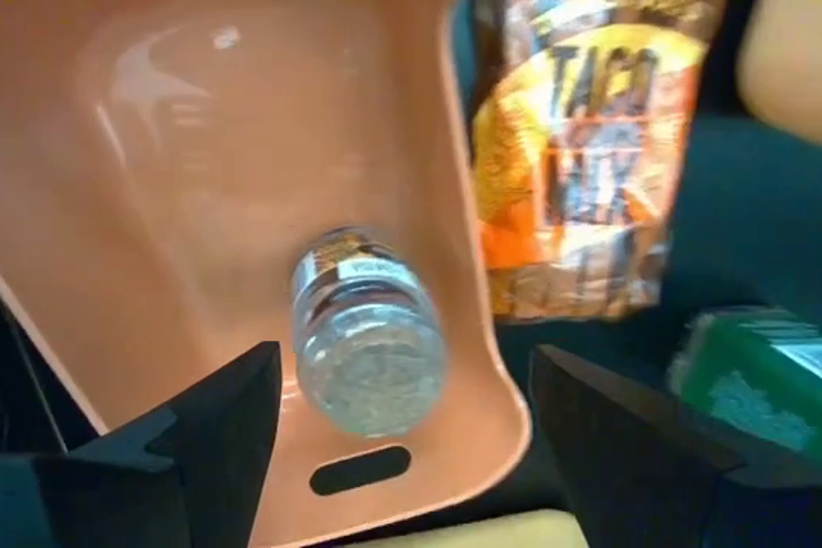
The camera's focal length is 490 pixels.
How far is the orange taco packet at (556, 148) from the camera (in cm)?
15.7
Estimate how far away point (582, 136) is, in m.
0.148
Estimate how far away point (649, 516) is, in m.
0.068
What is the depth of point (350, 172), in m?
0.156
